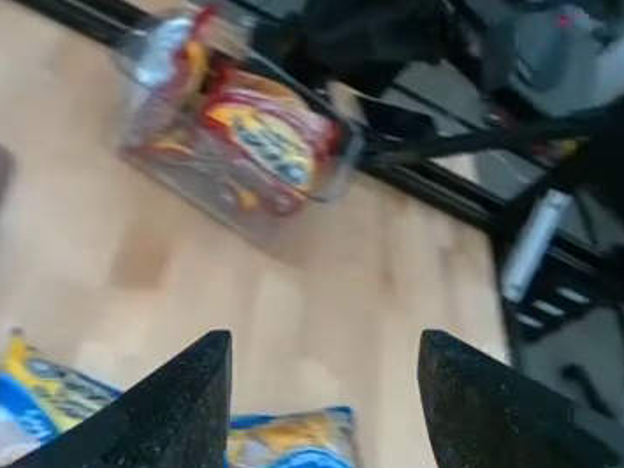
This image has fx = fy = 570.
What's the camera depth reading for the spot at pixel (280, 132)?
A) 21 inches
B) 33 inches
A
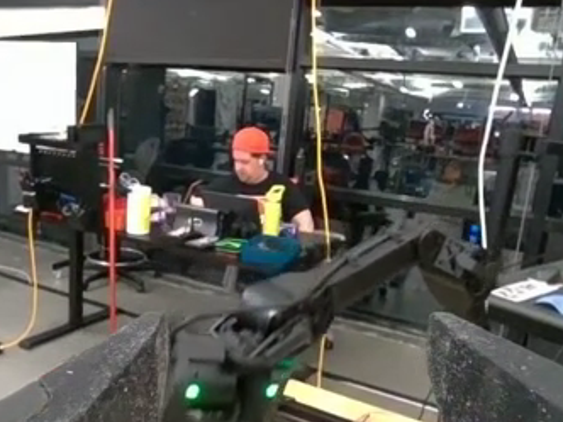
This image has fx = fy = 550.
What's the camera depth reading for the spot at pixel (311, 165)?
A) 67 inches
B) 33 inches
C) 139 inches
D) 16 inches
C
